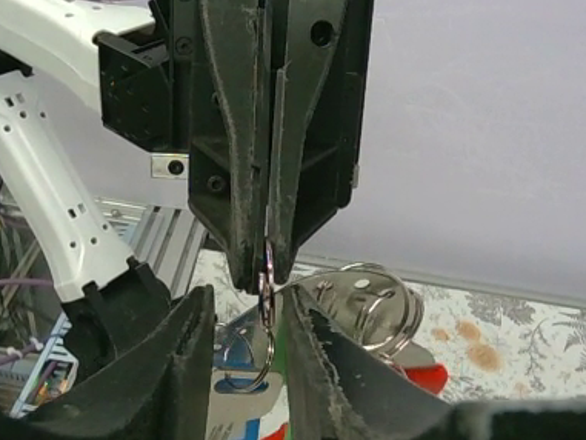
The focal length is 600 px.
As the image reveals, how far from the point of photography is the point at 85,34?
345 mm

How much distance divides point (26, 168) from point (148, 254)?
0.311 m

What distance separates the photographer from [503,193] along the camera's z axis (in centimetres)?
79.7

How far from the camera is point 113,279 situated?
19.99 inches

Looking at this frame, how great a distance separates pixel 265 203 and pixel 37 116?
1.289 ft

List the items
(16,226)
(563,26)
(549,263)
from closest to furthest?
(563,26)
(16,226)
(549,263)

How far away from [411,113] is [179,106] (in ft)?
1.816

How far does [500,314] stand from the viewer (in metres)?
0.781

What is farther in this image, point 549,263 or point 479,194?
point 549,263

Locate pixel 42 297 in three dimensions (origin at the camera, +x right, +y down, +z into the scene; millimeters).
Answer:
(-293, 91, 685)

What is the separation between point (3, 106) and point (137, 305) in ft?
0.647

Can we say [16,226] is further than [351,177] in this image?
Yes

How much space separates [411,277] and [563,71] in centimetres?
31.7

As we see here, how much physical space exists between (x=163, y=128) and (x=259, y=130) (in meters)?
0.163

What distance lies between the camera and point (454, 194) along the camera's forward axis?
804 mm

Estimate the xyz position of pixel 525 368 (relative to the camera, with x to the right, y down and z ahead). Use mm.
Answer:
(269, 173, 715)

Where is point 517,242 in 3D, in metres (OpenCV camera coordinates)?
(0.306, 0.031, 0.842)

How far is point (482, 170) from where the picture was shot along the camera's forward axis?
0.779 meters

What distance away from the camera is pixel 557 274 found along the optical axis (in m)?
0.870

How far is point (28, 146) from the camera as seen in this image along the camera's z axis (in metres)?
0.472

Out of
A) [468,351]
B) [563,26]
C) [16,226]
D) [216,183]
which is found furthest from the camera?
[16,226]

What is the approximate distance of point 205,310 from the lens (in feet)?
0.408

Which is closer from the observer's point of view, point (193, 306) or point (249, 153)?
point (193, 306)
